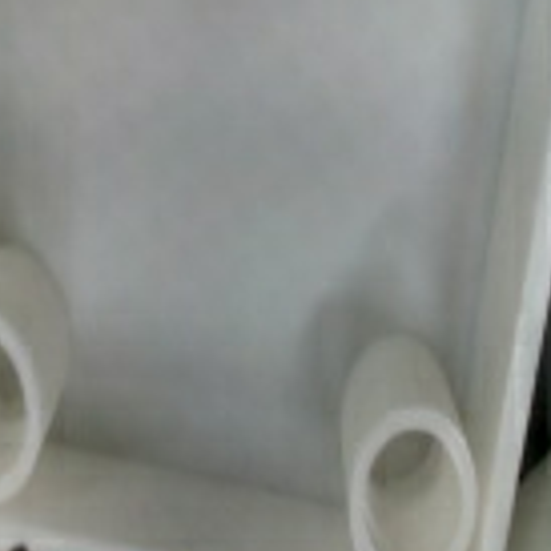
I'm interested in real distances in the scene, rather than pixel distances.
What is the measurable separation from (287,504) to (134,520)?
0.152 feet

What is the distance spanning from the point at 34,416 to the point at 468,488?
0.113 meters

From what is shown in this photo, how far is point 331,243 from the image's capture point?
0.593 ft

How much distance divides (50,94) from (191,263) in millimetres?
46

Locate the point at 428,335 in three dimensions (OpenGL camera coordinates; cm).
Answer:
(4.5, -1.0, -18.6)

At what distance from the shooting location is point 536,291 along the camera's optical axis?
0.512 ft

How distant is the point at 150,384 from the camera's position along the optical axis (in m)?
0.191

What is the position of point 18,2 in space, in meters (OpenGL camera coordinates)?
(-0.068, 0.041, -0.168)

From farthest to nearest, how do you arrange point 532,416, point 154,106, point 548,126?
point 532,416 → point 154,106 → point 548,126

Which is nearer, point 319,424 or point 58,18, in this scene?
point 58,18

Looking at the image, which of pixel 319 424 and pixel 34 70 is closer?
pixel 34 70

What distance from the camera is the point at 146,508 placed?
0.599 ft

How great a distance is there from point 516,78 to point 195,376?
102mm

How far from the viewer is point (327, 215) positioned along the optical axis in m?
0.179

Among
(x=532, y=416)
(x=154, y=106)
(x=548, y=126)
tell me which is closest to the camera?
(x=548, y=126)

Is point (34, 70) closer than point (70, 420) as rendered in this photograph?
Yes

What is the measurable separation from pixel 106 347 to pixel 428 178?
0.319 ft

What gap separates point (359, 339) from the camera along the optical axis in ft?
0.612

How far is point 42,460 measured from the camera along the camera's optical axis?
189 mm

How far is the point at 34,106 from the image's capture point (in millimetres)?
173

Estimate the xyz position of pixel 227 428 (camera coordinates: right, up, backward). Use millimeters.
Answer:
(-15, -26, -193)

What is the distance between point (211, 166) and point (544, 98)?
0.086m

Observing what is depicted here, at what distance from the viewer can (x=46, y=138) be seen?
0.575 feet
